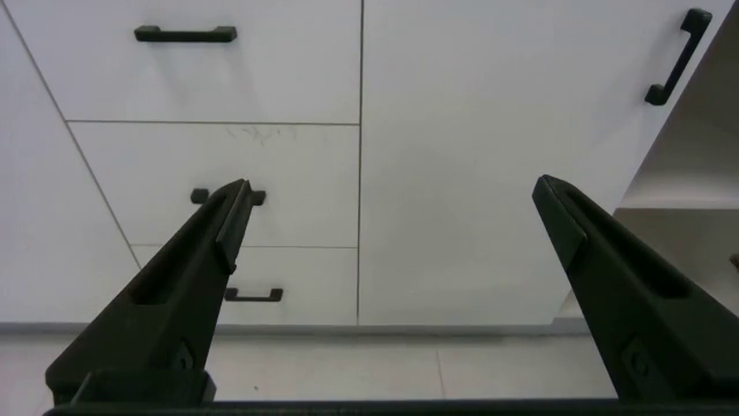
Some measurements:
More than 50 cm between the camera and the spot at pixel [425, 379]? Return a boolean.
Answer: True
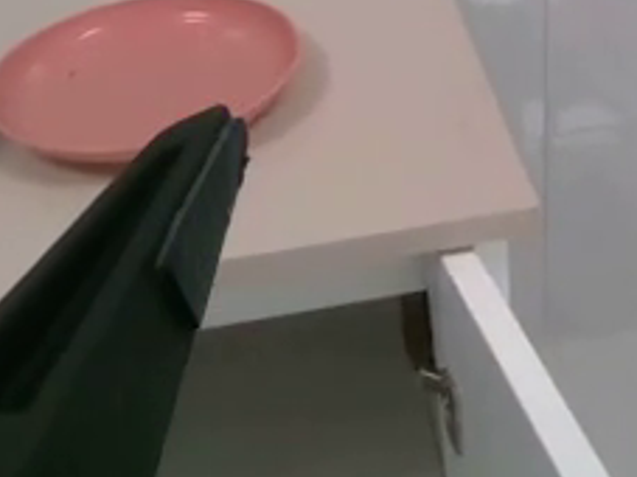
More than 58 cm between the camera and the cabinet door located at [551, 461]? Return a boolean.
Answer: False
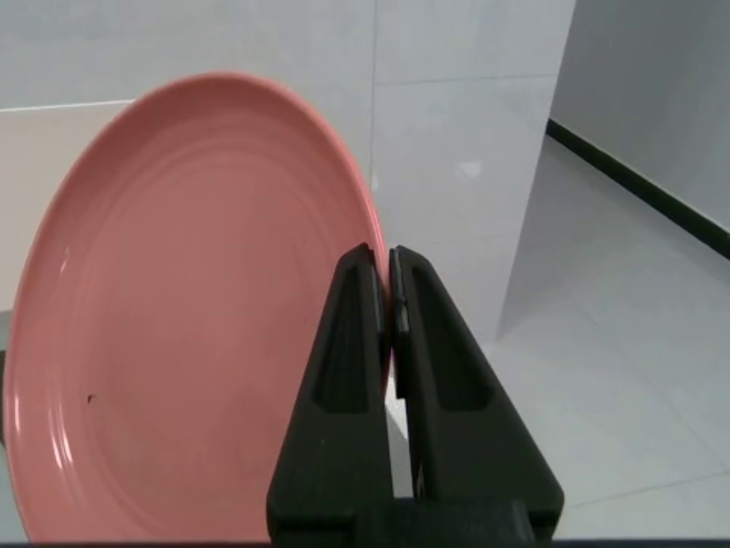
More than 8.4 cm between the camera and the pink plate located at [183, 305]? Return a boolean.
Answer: True
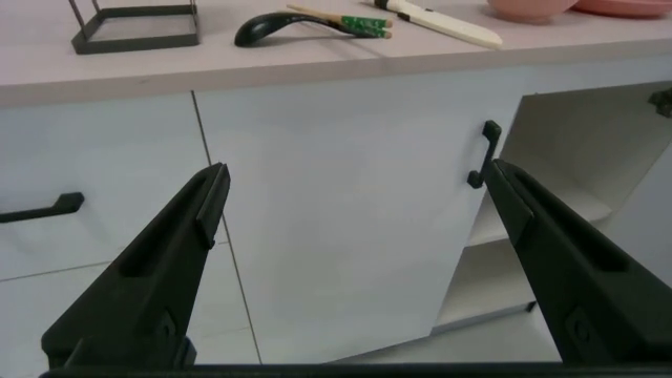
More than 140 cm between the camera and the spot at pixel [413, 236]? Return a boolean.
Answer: False
